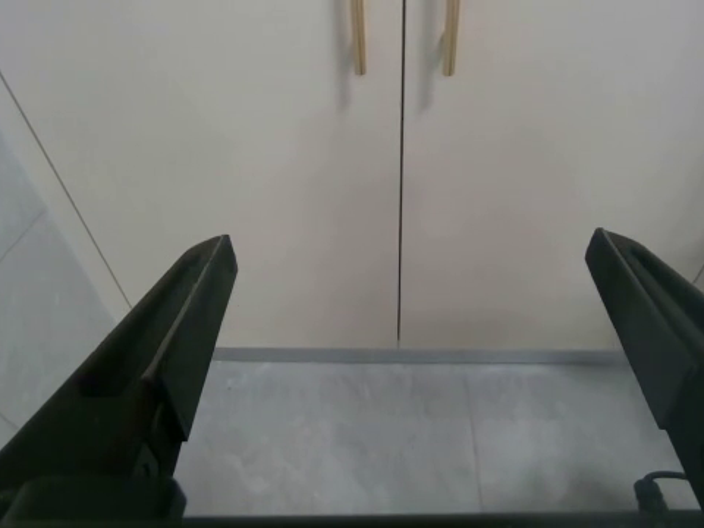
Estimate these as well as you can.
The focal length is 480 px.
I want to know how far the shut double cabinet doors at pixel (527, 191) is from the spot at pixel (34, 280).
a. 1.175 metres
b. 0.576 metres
b. 0.576 metres
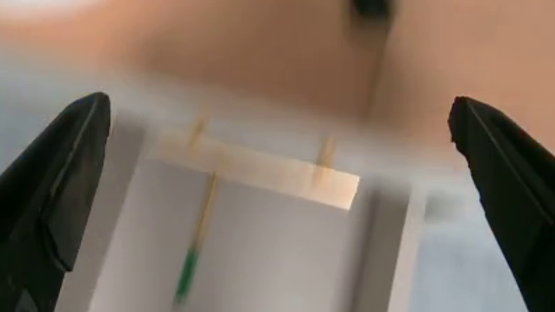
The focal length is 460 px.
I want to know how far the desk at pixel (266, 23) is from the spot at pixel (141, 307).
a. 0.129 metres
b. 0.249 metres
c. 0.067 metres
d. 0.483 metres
d. 0.483 metres
